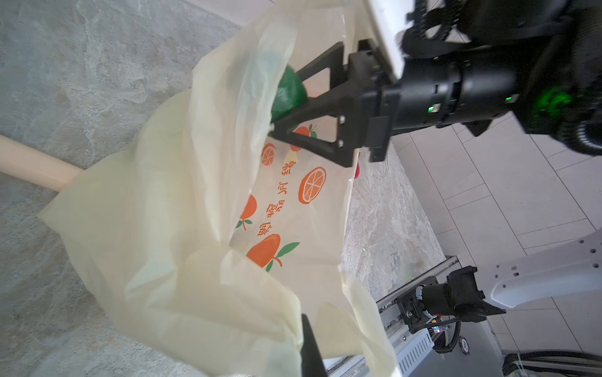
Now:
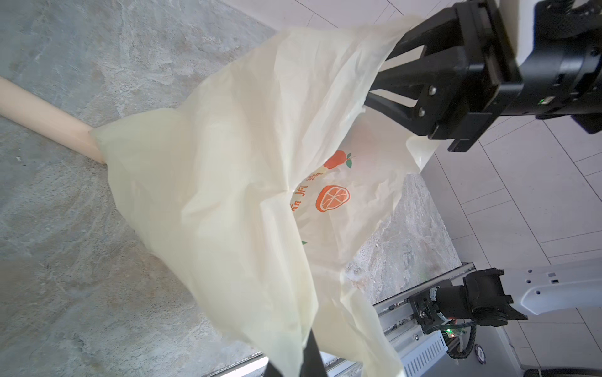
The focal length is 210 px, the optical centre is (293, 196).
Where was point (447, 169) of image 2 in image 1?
[429, 166]
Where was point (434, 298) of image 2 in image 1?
[419, 297]
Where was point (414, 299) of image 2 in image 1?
[400, 300]
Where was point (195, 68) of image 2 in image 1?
[169, 83]
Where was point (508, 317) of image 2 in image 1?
[487, 313]
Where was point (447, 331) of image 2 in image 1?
[433, 327]
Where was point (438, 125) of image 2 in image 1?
moved
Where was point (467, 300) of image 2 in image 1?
[450, 297]
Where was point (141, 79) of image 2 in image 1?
[111, 99]
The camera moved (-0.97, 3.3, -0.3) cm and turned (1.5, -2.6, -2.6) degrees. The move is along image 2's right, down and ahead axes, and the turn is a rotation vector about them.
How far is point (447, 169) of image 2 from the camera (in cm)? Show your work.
Match in image 1: (429, 166)
Lens distortion: small
Corrected for the turn = (429, 166) rotated by (-1.5, 2.6, 2.6) degrees = (444, 177)
Shift in y = 177 - 169 = 8 px, too small to triangulate
Estimated depth ~ 74.2 cm
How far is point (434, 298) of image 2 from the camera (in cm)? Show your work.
Match in image 1: (419, 297)
Lens distortion: small, but non-square pixels can throw off triangulation
Estimated depth ~ 47.3 cm
